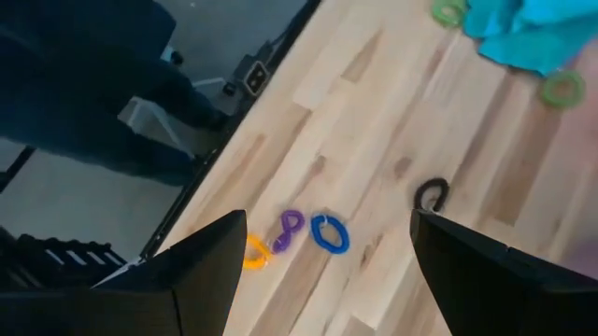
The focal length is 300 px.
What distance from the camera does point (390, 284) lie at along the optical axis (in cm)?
37.8

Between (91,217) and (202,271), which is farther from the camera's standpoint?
(91,217)

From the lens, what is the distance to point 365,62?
480mm

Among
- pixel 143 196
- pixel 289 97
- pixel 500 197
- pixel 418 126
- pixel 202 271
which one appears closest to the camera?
pixel 202 271

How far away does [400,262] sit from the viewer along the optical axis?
1.259 feet

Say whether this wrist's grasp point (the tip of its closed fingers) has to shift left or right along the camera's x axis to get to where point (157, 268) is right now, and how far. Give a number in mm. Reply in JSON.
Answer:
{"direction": "left", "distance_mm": 42}

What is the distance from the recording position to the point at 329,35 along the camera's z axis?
0.507 m

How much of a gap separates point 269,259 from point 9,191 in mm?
1946

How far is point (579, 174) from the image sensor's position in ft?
1.239

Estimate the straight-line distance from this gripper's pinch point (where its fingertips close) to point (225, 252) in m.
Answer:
0.042

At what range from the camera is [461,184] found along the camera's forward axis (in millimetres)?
399

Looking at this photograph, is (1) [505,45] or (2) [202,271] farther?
(1) [505,45]

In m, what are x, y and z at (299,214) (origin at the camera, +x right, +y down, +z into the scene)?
(-0.007, 0.063, 0.421)

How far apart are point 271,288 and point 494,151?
1.150 feet

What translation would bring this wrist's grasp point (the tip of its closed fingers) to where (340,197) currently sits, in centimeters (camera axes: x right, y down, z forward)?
(3.9, 2.1, 31.3)

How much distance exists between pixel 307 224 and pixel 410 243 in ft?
0.447

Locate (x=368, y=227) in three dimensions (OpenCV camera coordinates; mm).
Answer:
(85, 78, 403)

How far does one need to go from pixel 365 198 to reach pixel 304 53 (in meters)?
0.264

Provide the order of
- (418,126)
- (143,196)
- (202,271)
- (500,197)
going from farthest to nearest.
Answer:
(143,196), (418,126), (500,197), (202,271)

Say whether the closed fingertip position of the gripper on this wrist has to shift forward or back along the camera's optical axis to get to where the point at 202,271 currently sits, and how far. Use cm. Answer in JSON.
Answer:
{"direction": "back", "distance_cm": 4.0}

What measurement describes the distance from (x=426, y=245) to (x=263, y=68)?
0.430 meters

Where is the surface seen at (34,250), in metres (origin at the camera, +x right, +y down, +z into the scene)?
(-0.443, 0.134, 0.490)

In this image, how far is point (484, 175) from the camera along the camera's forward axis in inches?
15.65

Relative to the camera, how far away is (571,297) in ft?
0.165

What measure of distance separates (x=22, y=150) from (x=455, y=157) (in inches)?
85.41

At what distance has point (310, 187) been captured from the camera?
17.10 inches

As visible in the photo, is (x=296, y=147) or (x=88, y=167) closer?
(x=296, y=147)
